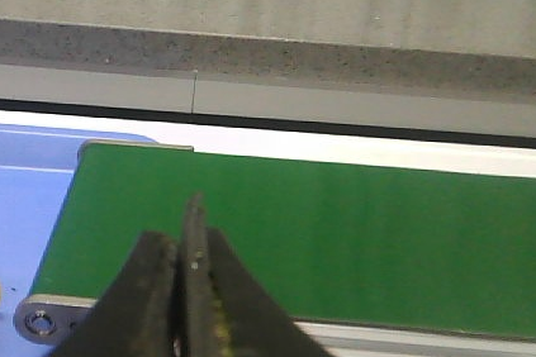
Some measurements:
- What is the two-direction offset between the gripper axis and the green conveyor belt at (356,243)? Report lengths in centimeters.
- The alignment correction needed for the green conveyor belt at (356,243) in the tool frame is 10.4 centimeters right and 11.3 centimeters down.
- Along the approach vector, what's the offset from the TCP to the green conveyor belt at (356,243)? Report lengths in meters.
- Along the tool axis, the green conveyor belt at (356,243) sits beyond the tool tip by 0.210 meters.
